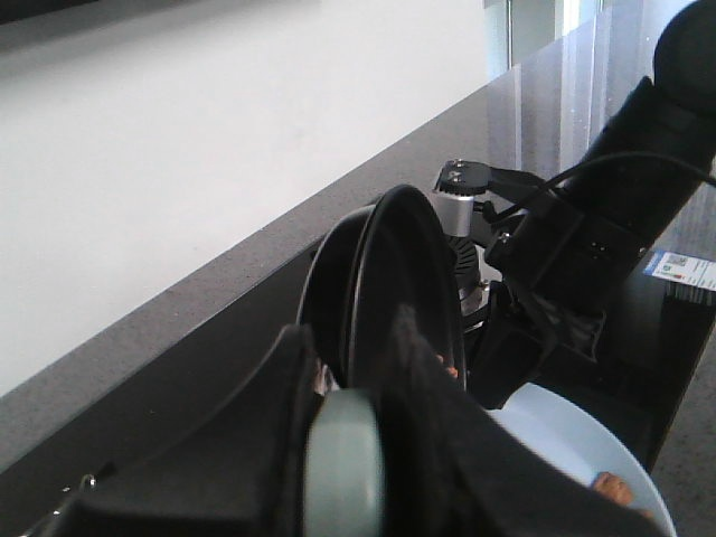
Operator: Hey, which is nearer the camera, point (437, 318) or point (188, 327)?
Robot: point (437, 318)
Operator: What's the z-distance of point (97, 131) from the camera?
Robot: approx. 0.545m
Operator: How far away from the viewer does point (263, 162) sit?
Robot: approx. 0.714m
Operator: Does point (126, 24) lie beyond 0.24m of the camera? Return a boolean.
Robot: true
Operator: From the camera, how far is point (63, 169)?
Robot: approx. 0.530m
Operator: From this vantage point, how far off is point (63, 198)?
Robot: approx. 0.536m
